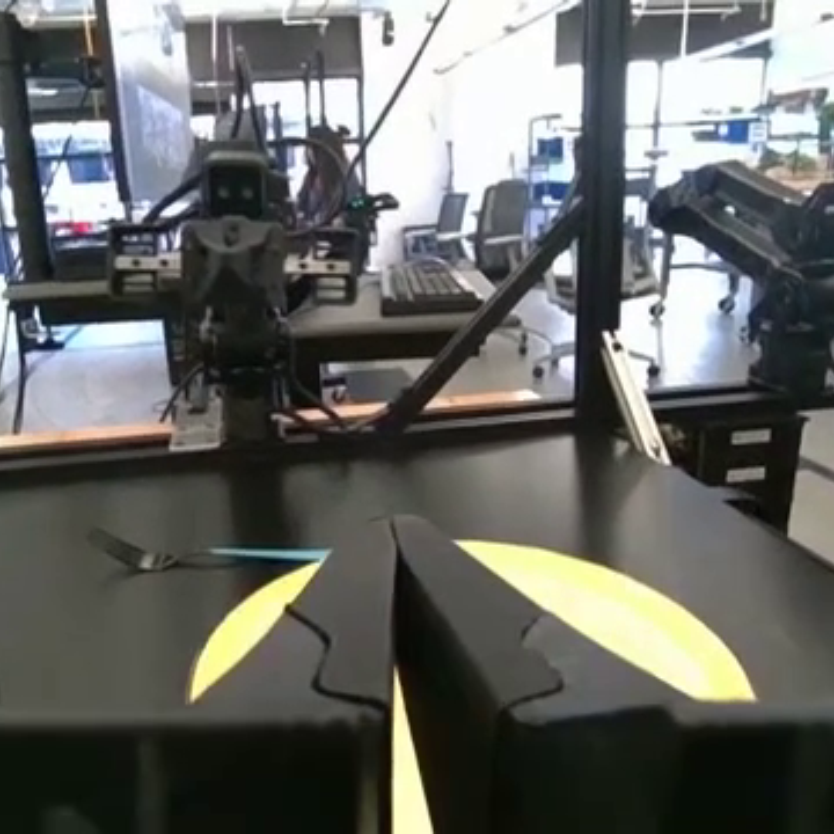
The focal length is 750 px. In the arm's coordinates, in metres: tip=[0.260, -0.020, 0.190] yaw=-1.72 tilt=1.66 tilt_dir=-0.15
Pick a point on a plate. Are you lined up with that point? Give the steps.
Plate: at (622, 612)
Going straight down, the gripper lands: below the picture
Gap right in the picture: about 0.141 m
Gap up in the picture: about 0.273 m
Picture right, in the arm's axes = (cos(yaw), sin(yaw)) = (cos(-1.72), sin(-1.72)) = (-0.149, -0.989)
Picture up, in the arm's axes = (-sin(yaw), cos(yaw)) = (0.989, -0.149)
Move = gap right * picture right + gap up * picture up = 0.141 * (-0.149, -0.989) + 0.273 * (0.989, -0.149) = (0.249, -0.180) m
Target = tip + move = (0.260, -0.020) + (0.249, -0.180) = (0.509, -0.200) m
Distance to move = sqrt(0.249^2 + (-0.180)^2) = 0.307 m
Lined up (within 0.02 m)? 0.307 >= 0.02, so no
